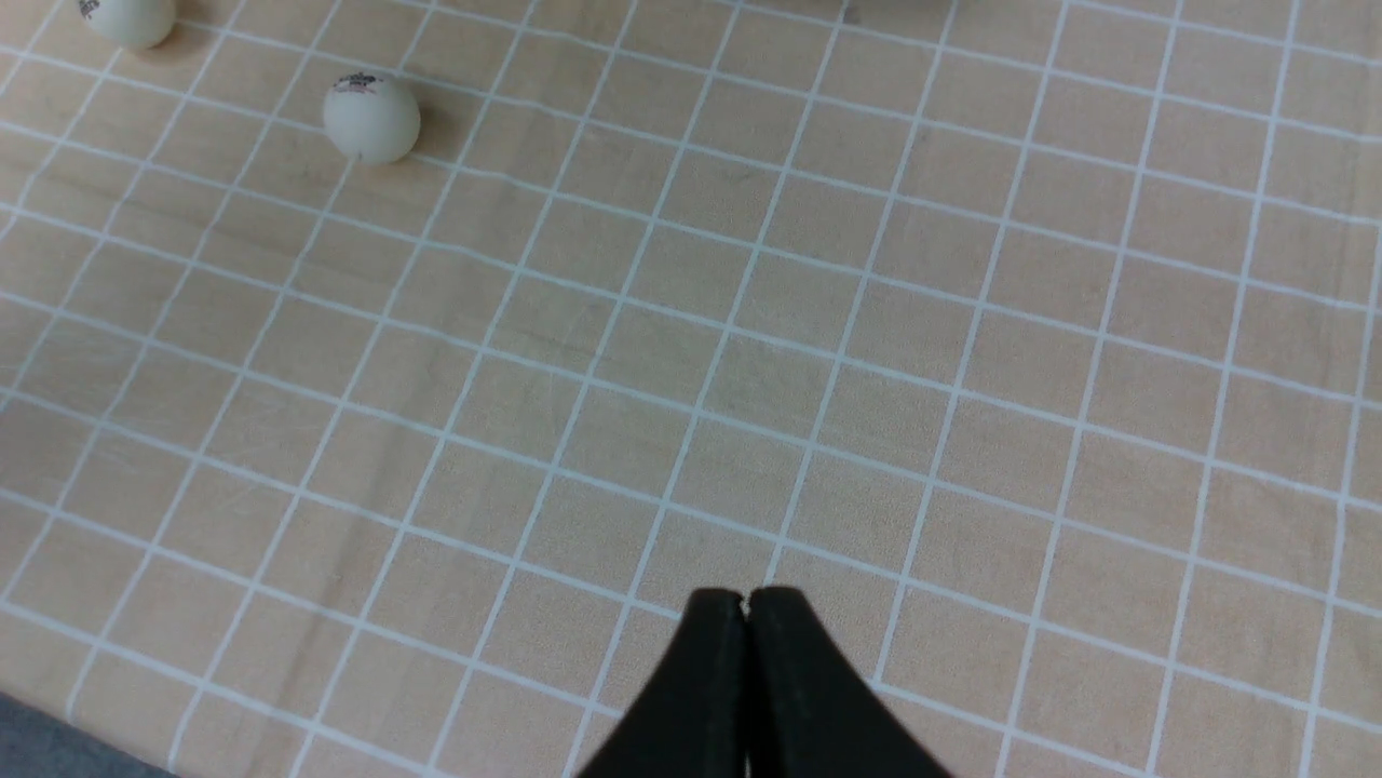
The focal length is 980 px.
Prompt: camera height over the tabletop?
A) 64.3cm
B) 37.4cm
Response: B) 37.4cm

